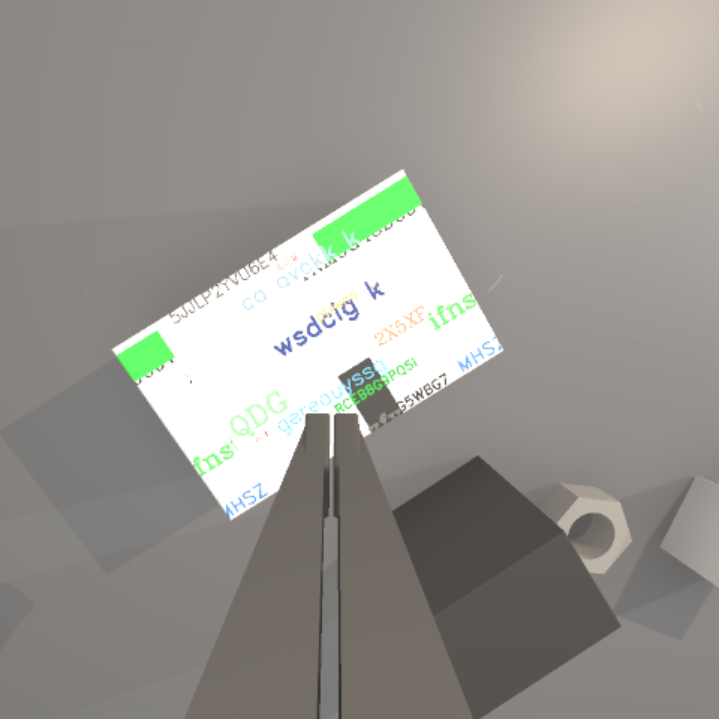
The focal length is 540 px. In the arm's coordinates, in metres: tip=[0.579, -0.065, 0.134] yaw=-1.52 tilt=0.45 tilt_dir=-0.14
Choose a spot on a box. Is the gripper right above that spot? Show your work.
Box: pixel (310, 342)
Going straight down, the gripper lands at: (316, 389)
Error right in the picture ≈ -0.002 m
Error up in the picture ≈ 0.018 m
Picture right, in the arm's axes = (cos(yaw), sin(yaw)) = (cos(-1.52), sin(-1.52)) = (0.051, -0.999)
Picture up, in the arm's axes = (-sin(yaw), cos(yaw)) = (0.999, 0.051)
Move = error right · picture right + error up · picture up = -0.002 · (0.051, -0.999) + 0.018 · (0.999, 0.051) = (0.018, 0.003) m
Target = tip + move = (0.579, -0.065) + (0.018, 0.003) = (0.597, -0.062) m
Length of the move = √(0.018² + 0.003²) = 0.018 m
Lined up (within 0.02 m)? 0.018 < 0.02, so yes
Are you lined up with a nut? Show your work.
Nut: pixel (601, 529)
Going straight down, the gripper lands at: (316, 389)
Error right in the picture ≈ 0.154 m
Error up in the picture ≈ -0.087 m
Picture right, in the arm's axes = (cos(yaw), sin(yaw)) = (cos(-1.52), sin(-1.52)) = (0.051, -0.999)
Picture up, in the arm's axes = (-sin(yaw), cos(yaw)) = (0.999, 0.051)
Move = error right · picture right + error up · picture up = 0.154 · (0.051, -0.999) + (-0.087) · (0.999, 0.051) = (-0.079, -0.158) m
Target = tip + move = (0.579, -0.065) + (-0.079, -0.158) = (0.500, -0.223) m
Length of the move = √((-0.079)² + (-0.158)²) = 0.177 m
Lined up (within 0.02 m)? 0.177 ≥ 0.02, so no
